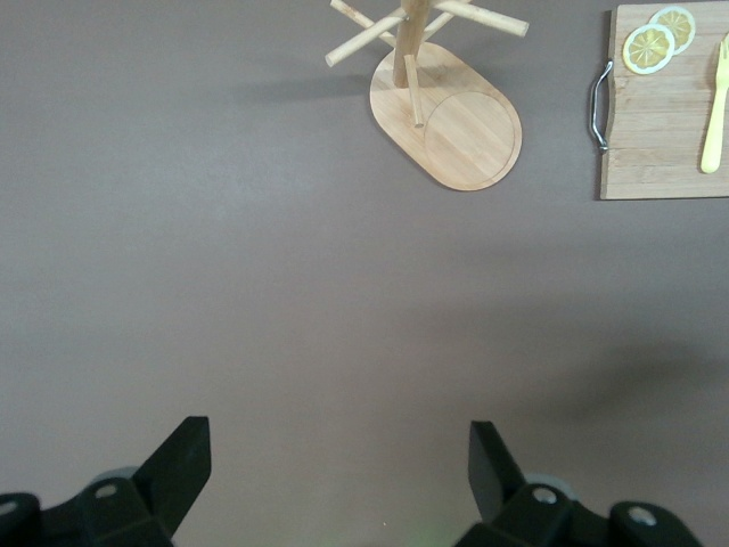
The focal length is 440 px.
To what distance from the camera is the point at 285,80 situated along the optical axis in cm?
57.9

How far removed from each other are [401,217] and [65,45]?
0.497 meters

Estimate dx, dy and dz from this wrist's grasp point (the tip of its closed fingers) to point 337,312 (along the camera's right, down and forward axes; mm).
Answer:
(-33, -13, 465)

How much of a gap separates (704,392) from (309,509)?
0.617m

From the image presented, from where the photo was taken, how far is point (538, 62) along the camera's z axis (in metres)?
0.570

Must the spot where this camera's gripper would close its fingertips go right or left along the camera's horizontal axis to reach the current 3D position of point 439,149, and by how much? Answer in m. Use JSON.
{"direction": "right", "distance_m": 0.104}

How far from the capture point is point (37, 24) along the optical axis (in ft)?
1.877

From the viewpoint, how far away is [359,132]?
0.589m

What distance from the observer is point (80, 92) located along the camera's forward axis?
58.5 cm

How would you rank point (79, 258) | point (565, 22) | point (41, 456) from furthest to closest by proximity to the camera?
point (41, 456)
point (79, 258)
point (565, 22)

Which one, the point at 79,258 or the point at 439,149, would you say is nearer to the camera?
the point at 439,149

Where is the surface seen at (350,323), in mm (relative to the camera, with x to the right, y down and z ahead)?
(-25, 64, 632)

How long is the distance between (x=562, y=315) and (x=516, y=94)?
0.309m

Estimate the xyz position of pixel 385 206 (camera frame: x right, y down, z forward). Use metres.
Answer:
(0.024, -0.098, 0.605)

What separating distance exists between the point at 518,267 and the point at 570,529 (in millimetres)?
549

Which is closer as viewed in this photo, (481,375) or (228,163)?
(228,163)

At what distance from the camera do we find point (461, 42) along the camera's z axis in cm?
56.8

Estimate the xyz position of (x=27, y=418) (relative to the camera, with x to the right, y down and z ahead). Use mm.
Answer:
(-515, 213, 663)

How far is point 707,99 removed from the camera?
56.0 centimetres

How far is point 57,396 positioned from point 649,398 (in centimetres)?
88.1

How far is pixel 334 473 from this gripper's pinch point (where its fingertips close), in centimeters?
56.1

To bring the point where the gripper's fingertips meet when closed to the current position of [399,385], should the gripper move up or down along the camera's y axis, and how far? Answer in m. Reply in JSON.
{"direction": "down", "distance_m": 0.095}

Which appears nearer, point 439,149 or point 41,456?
point 439,149

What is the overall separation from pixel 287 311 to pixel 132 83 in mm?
368

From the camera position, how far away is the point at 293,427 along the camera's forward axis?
660 millimetres

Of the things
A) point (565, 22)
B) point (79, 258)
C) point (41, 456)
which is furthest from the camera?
point (41, 456)

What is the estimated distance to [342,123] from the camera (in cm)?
58.7
